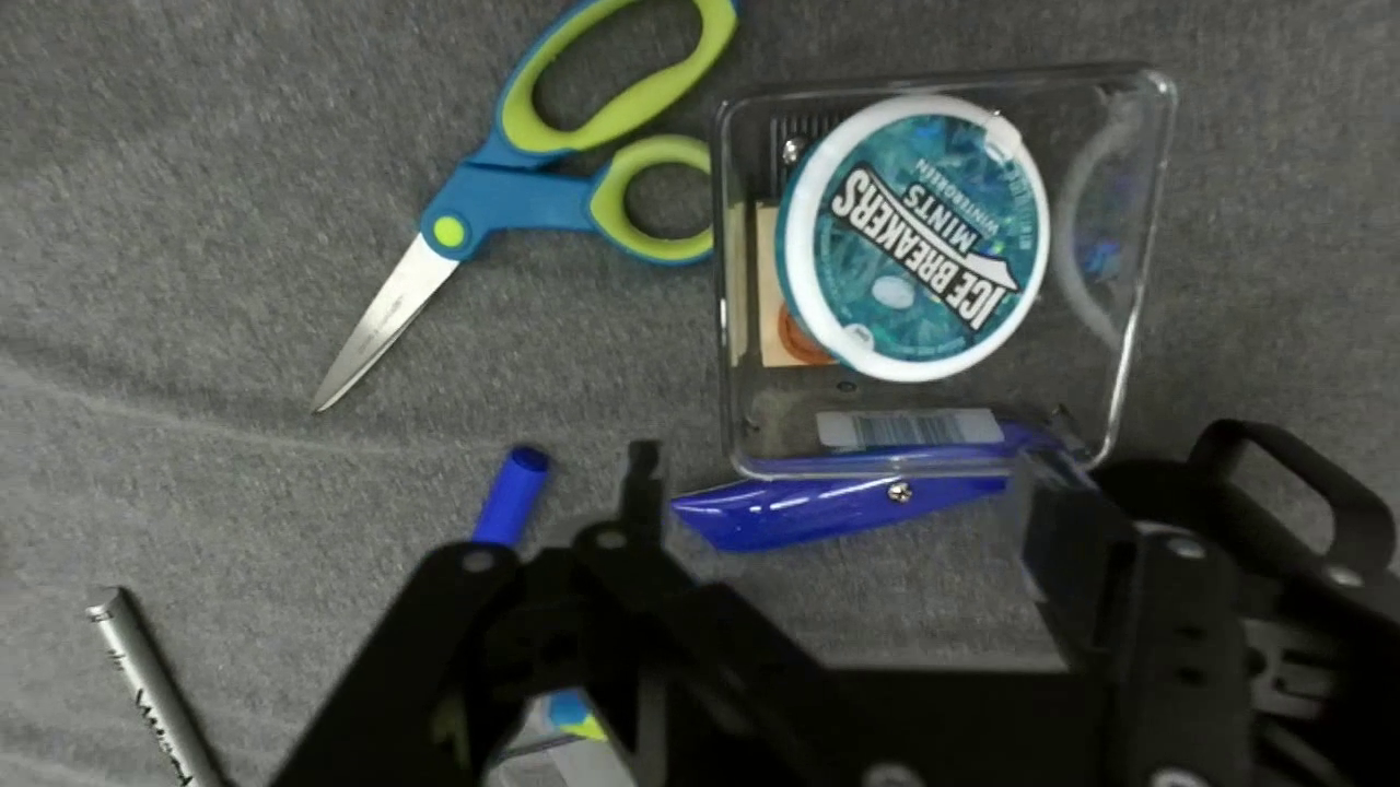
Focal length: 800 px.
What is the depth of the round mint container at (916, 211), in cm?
19.9
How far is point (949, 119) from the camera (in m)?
0.191
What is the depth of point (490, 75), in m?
0.252
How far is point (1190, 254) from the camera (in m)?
0.264
